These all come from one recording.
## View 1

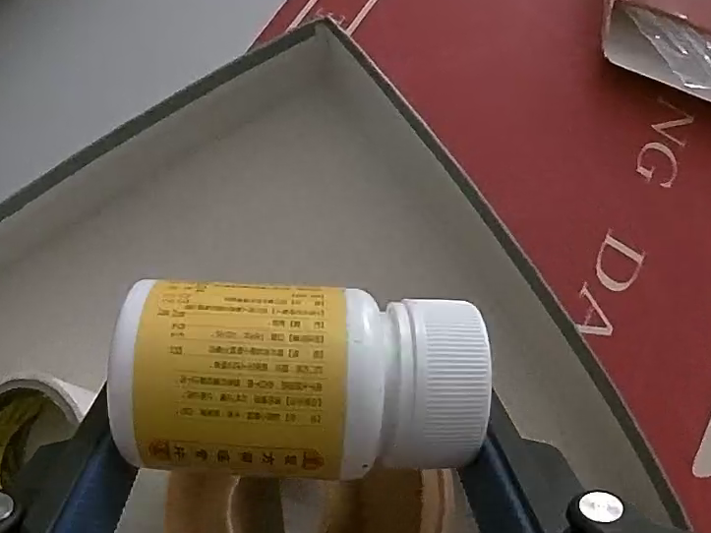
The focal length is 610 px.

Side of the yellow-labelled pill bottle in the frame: left.
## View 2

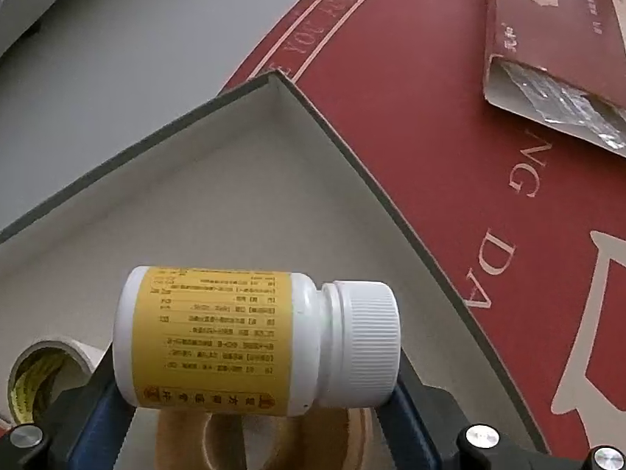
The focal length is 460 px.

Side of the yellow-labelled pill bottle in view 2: left.
